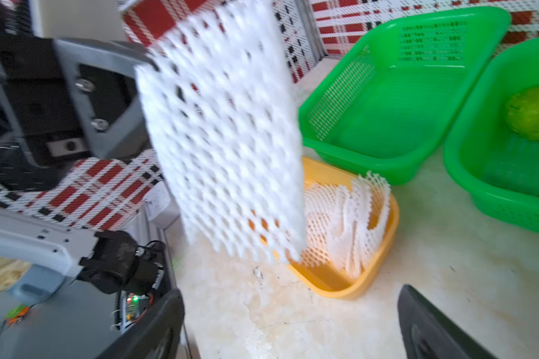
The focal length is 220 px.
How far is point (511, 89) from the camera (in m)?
0.332
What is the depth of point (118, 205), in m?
0.682
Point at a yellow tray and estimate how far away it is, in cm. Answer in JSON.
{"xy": [327, 280], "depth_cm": 33.6}
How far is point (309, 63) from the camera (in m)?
0.841
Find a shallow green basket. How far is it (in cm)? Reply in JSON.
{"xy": [533, 183], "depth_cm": 29.2}
